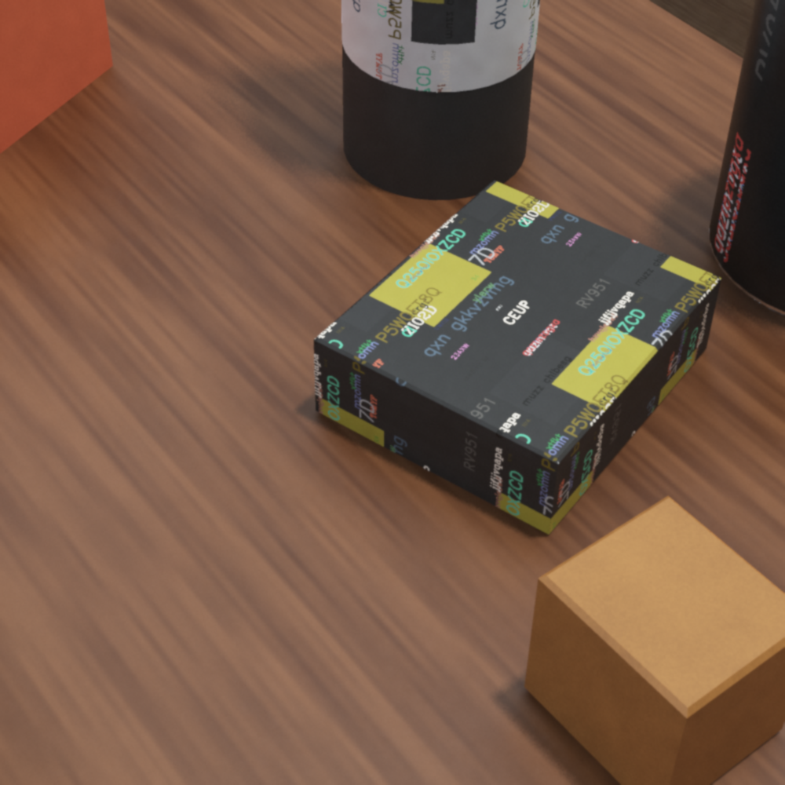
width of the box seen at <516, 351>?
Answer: 7.9 centimetres, roughly.
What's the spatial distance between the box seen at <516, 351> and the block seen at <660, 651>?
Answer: About 10.7 centimetres.
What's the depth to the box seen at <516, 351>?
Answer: Close to 39.3 centimetres.
